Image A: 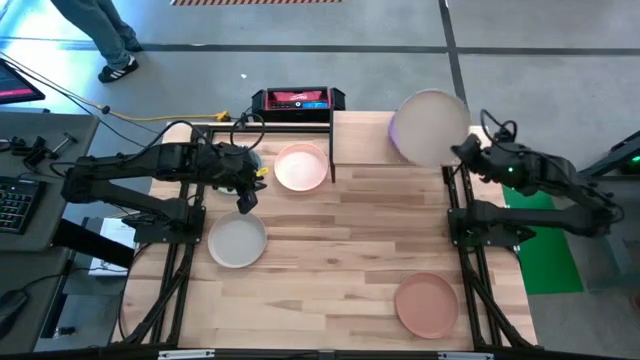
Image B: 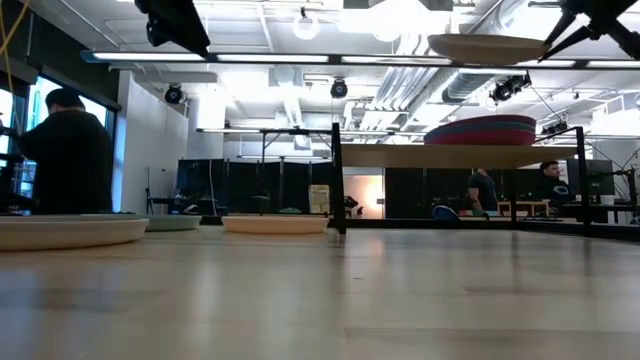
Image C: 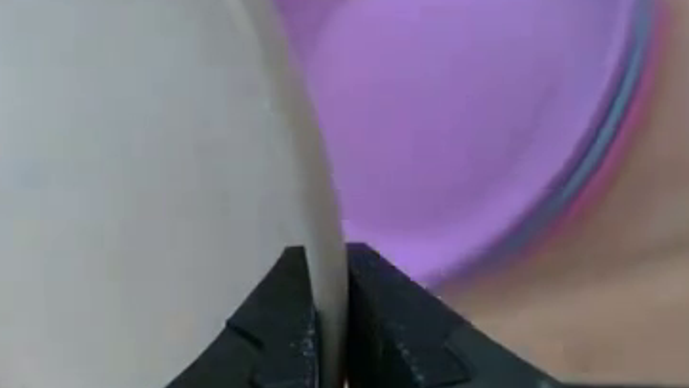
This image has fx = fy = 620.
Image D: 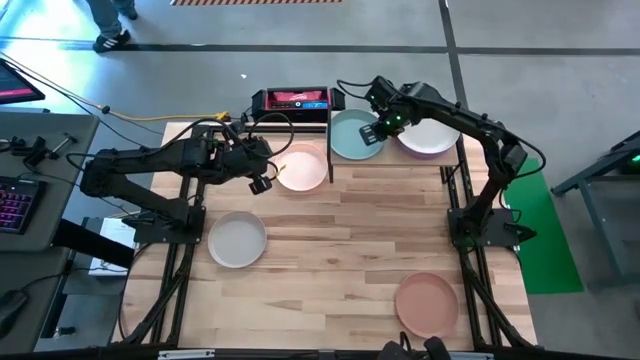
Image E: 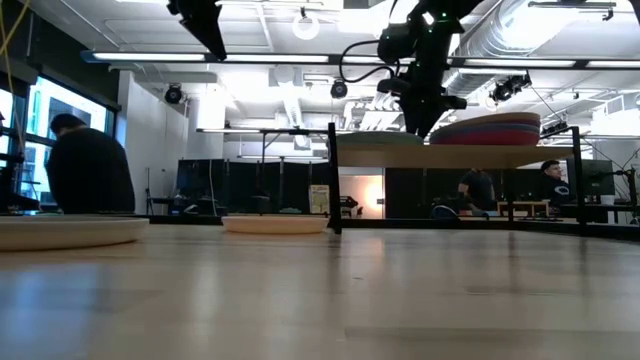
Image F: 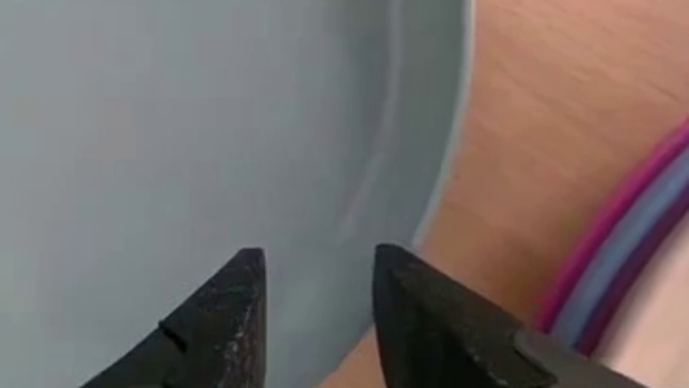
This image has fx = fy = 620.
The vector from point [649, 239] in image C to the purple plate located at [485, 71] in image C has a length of 3 inches.
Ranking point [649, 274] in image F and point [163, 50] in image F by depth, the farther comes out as point [163, 50] in image F.
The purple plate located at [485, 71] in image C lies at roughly 10 inches from the camera.
